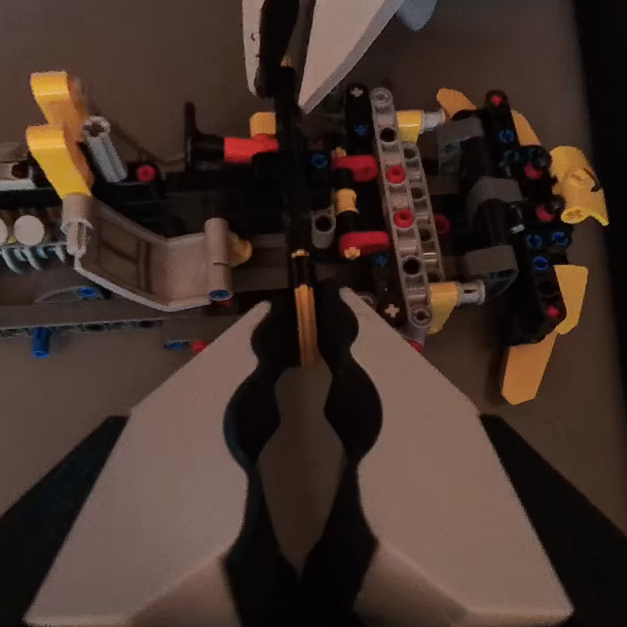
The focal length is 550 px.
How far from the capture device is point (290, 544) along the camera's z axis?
151 mm

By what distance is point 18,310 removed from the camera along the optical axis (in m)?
0.167

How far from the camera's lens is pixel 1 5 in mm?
234

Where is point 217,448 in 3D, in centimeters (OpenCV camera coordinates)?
(-1.6, 2.2, 8.7)

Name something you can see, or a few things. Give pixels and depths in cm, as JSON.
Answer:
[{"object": "chassis", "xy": [151, 260], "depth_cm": 16.3}, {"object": "long axle", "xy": [295, 197], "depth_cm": 15.7}]

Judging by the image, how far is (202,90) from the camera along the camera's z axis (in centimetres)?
22.1

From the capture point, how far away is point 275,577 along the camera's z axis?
146 millimetres

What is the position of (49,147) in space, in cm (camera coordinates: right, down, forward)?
(-6.6, -4.0, 13.9)

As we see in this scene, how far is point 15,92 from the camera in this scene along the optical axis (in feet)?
0.705

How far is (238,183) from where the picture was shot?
0.552 feet

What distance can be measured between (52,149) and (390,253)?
0.306 ft

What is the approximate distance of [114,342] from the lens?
175 millimetres
